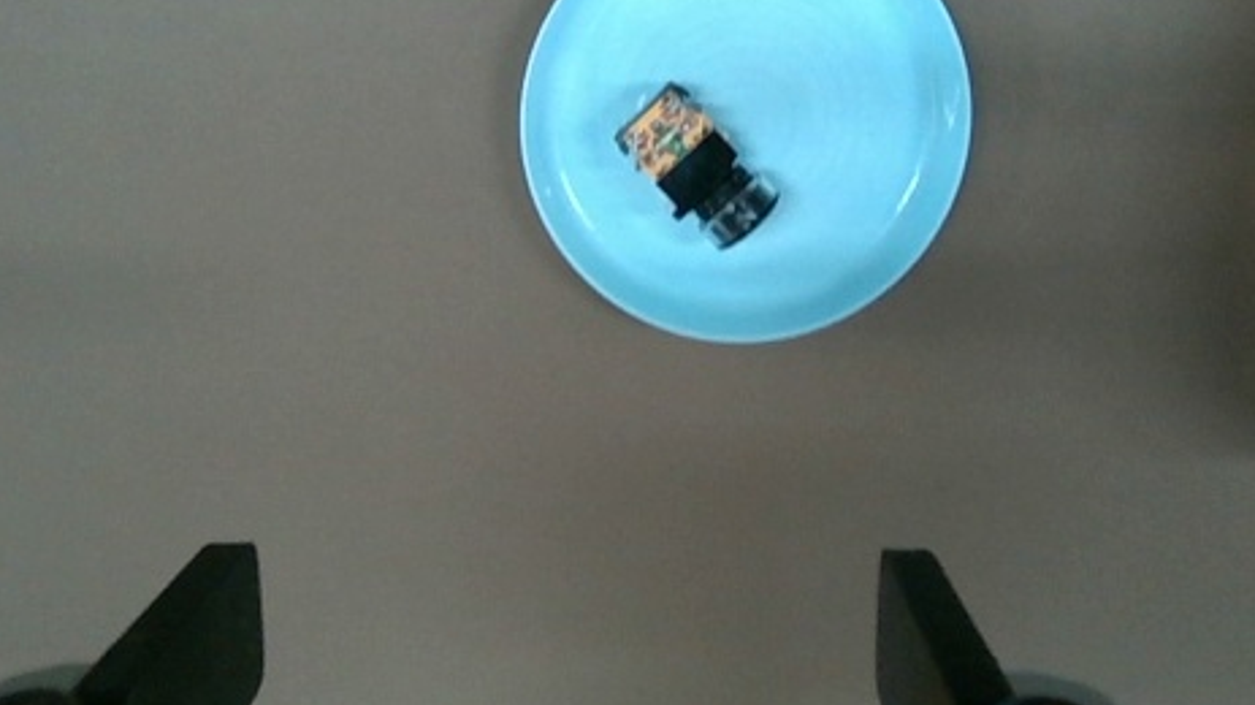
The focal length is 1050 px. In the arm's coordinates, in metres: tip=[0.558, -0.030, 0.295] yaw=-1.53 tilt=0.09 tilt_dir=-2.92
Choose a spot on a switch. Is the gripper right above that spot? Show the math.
Switch: pixel (681, 147)
Going straight down, the gripper lands at: (599, 233)
Error right in the image ≈ 0.035 m
Error up in the image ≈ 0.039 m
Image right, in the arm's axes = (cos(yaw), sin(yaw)) = (cos(-1.53), sin(-1.53)) = (0.041, -0.999)
Image up, in the arm's axes = (-sin(yaw), cos(yaw)) = (0.999, 0.041)
Move = error right · image right + error up · image up = 0.035 · (0.041, -0.999) + 0.039 · (0.999, 0.041) = (0.040, -0.033) m
Target = tip + move = (0.558, -0.030) + (0.040, -0.033) = (0.598, -0.063) m
Distance to move = √(0.040² + (-0.033)²) = 0.052 m
Lined up (within 0.02 m)? 0.052 ≥ 0.02, so no
